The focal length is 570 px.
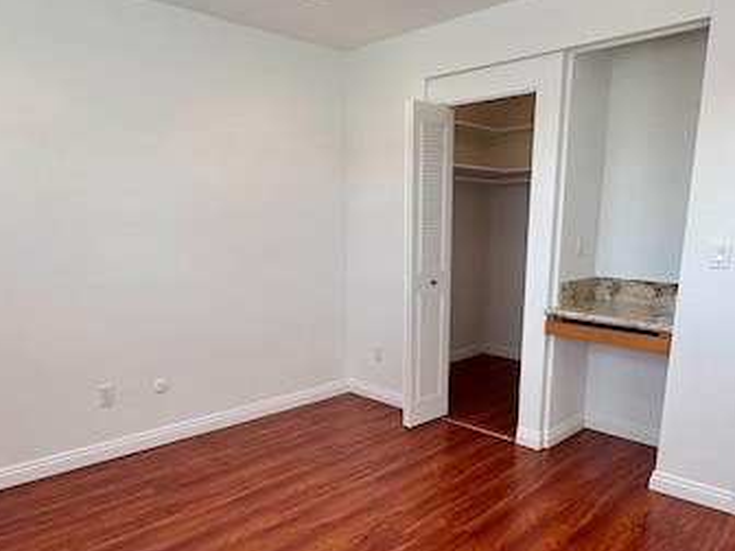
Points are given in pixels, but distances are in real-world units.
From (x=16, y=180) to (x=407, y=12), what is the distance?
7.43 ft

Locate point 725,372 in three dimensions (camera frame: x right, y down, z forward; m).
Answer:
(1.67, 0.46, 2.53)

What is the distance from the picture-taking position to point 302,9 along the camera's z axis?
11.5 feet

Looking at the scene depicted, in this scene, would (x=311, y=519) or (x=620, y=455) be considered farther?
(x=620, y=455)

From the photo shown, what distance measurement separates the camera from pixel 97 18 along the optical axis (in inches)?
126

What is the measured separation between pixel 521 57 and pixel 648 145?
919mm

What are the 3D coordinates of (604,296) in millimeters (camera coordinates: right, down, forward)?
(1532, 150, 3596)

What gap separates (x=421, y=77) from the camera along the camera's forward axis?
152 inches

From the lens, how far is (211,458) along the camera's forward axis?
3.29 metres

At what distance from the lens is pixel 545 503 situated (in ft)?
8.76

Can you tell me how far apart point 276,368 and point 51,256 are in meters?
1.58

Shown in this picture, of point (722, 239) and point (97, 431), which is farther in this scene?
point (97, 431)

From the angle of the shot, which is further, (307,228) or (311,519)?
(307,228)

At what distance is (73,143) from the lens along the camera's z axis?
10.3 ft

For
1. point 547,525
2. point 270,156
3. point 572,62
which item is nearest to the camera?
point 547,525

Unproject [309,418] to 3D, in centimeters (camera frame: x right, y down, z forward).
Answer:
(-39, 102, 394)

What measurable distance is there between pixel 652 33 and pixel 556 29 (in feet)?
1.62

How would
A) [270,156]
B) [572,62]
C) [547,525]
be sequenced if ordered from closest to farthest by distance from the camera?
[547,525] → [572,62] → [270,156]

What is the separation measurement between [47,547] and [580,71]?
3.49 metres

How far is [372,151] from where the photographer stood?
13.8 feet

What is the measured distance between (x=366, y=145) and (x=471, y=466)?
2.37m

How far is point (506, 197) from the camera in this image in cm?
547

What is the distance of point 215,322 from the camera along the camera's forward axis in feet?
12.3
